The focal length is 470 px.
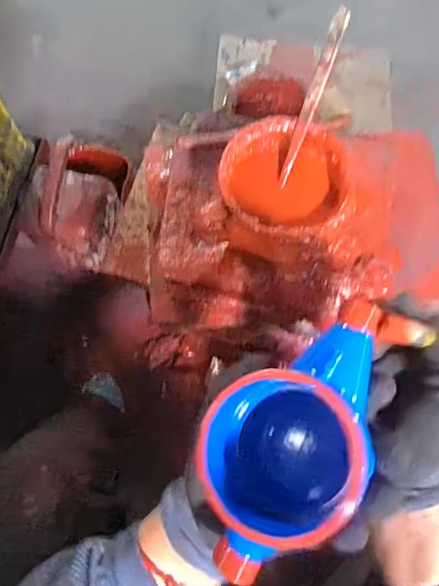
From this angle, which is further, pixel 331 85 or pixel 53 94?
pixel 53 94

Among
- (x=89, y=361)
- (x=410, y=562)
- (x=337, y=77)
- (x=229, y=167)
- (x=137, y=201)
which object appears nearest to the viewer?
(x=410, y=562)

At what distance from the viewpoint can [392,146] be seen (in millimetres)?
653

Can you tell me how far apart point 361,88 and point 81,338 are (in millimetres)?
874

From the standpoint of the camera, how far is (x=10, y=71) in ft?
4.993

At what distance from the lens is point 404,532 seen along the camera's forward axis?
325 mm

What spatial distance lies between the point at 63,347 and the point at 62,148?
375 millimetres

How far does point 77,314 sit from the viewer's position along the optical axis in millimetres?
898

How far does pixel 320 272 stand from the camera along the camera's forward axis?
53.3 centimetres

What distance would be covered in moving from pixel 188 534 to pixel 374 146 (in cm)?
55.6

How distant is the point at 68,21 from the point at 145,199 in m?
0.795

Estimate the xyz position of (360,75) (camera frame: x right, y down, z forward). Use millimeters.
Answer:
(339, -523, 1133)

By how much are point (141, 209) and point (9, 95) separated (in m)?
1.151

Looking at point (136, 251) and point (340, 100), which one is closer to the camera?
point (136, 251)

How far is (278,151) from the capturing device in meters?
0.559

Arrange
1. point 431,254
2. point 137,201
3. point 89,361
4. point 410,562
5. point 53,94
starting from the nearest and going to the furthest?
point 410,562, point 431,254, point 137,201, point 89,361, point 53,94

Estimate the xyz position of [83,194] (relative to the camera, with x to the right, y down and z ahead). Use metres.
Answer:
(-0.206, -0.148, 0.709)

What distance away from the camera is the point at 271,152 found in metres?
0.560

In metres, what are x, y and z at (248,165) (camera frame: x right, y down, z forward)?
(0.034, -0.149, 0.553)

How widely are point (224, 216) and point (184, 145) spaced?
6.76 inches

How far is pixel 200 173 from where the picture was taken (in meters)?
0.628

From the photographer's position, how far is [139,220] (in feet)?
2.286

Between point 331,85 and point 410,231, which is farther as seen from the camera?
point 331,85
